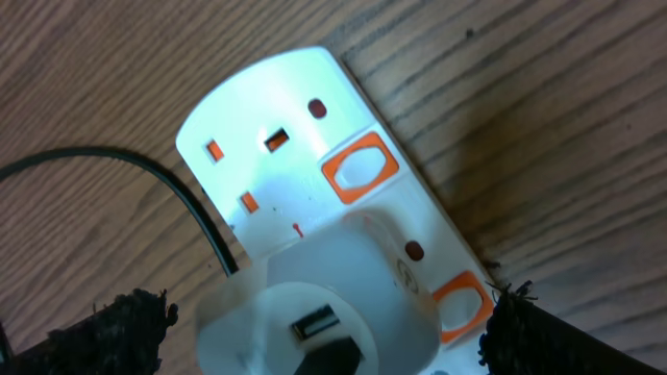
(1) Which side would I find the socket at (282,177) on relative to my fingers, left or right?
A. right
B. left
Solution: B. left
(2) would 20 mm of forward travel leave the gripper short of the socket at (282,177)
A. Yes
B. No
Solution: A. Yes
